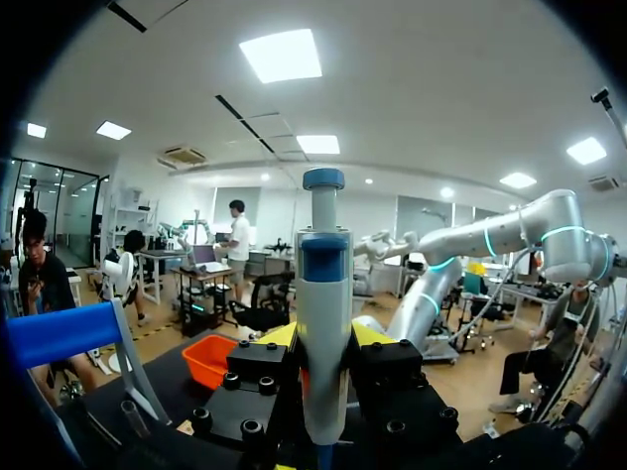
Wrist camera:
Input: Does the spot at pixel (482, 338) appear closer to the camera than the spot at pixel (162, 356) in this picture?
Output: nope
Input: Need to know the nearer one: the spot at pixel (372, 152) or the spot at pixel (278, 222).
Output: spot at pixel (372, 152)
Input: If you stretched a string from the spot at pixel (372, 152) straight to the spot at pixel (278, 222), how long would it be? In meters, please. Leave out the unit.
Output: 3.12
